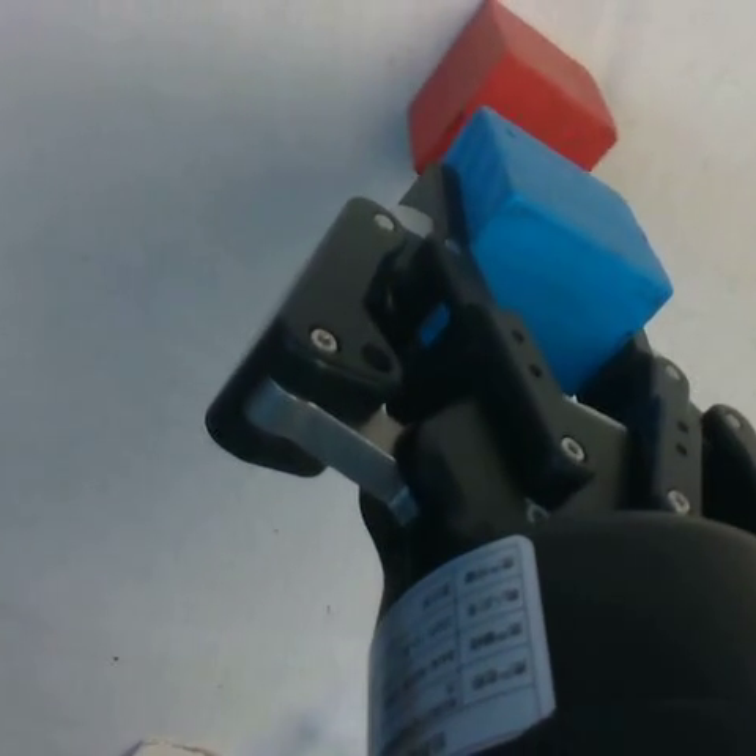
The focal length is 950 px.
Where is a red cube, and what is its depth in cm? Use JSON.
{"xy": [514, 92], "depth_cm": 30.1}
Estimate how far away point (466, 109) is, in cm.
30.5
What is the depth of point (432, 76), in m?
0.347
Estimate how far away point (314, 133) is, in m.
0.361
